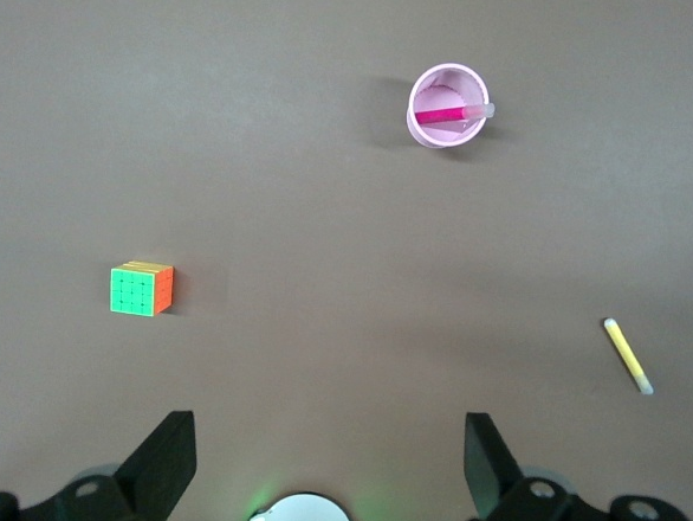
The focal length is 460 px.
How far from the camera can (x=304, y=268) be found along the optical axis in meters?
0.656

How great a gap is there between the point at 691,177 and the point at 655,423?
14.27 inches

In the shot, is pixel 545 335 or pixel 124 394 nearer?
pixel 545 335

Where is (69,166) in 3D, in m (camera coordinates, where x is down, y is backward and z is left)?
(-0.131, -0.650, 0.388)

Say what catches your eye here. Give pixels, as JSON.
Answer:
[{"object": "pink cup", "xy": [427, 135]}]

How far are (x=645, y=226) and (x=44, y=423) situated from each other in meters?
0.942

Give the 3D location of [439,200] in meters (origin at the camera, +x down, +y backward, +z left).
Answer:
(-0.082, -0.630, -0.128)

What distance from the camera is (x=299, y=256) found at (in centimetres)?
65.3

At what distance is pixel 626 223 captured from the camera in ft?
2.032

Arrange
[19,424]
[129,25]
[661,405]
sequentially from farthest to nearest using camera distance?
[19,424], [661,405], [129,25]

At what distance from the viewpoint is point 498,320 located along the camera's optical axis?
25.72 inches

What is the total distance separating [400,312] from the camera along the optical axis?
2.161ft

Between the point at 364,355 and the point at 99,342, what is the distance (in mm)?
398

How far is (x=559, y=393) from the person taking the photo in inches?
26.23

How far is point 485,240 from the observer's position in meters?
0.635

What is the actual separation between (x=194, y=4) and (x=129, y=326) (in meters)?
0.457

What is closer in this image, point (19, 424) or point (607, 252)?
point (607, 252)

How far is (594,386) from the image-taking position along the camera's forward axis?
66.1 cm
